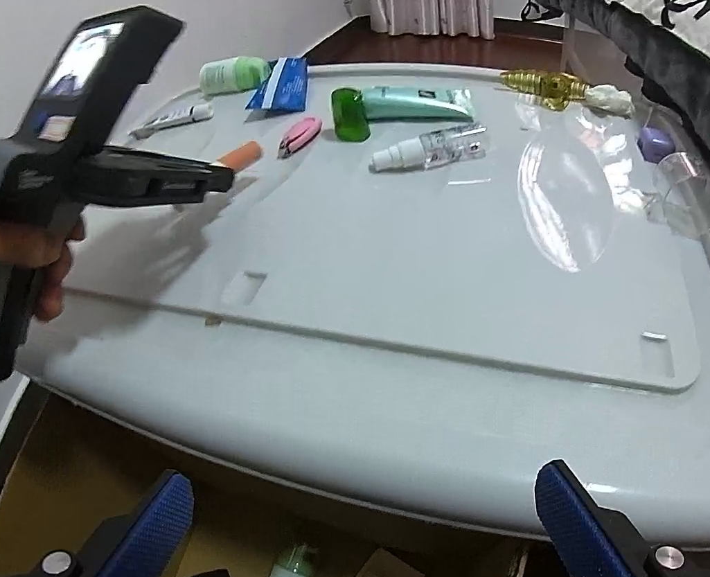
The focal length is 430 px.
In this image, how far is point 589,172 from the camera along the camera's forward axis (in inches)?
11.10

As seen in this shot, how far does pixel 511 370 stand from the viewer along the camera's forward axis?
7.16 inches

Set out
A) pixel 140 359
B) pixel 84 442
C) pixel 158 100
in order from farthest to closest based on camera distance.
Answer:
1. pixel 158 100
2. pixel 84 442
3. pixel 140 359

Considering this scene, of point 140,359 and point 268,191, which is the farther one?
point 268,191

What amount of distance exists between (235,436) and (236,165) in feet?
0.69

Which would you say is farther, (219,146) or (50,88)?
(219,146)

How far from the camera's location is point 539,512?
0.320ft

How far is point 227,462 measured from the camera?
0.18 meters

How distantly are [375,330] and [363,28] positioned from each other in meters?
2.13

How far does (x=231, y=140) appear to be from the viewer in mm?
390

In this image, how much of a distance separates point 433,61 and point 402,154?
1.49 m

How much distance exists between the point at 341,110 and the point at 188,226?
0.15m

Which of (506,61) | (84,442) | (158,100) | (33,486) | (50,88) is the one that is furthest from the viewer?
(506,61)

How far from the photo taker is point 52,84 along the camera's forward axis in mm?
155

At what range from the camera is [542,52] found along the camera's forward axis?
62.90 inches

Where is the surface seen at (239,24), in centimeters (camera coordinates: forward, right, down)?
(104.7, -33.5, -78.7)

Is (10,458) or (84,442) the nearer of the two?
(84,442)

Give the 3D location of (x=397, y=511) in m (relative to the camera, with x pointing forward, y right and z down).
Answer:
(0.155, 0.017, 0.089)

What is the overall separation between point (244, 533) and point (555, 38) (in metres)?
2.28

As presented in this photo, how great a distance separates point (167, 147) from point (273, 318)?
302 millimetres

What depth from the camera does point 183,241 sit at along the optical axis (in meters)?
0.28

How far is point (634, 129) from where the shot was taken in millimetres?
325

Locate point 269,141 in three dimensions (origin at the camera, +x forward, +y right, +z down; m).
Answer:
(0.371, -0.078, -0.136)
